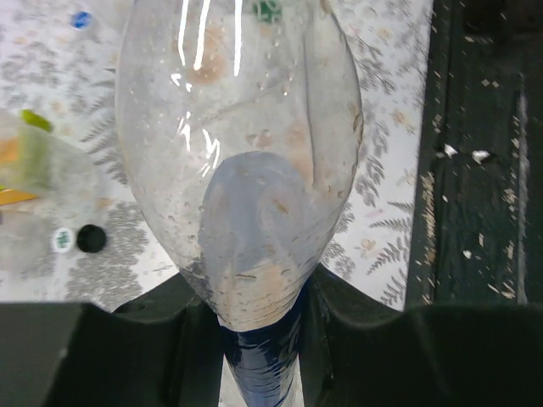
**Before I do anything, I need to know how wide the black cap is. Reply in plain English.**
About 3 centimeters across.

**Tell me how far into the scene the black cap sits, measured from the camera. Reply in plain English.**
The camera is 36 centimeters from the black cap.

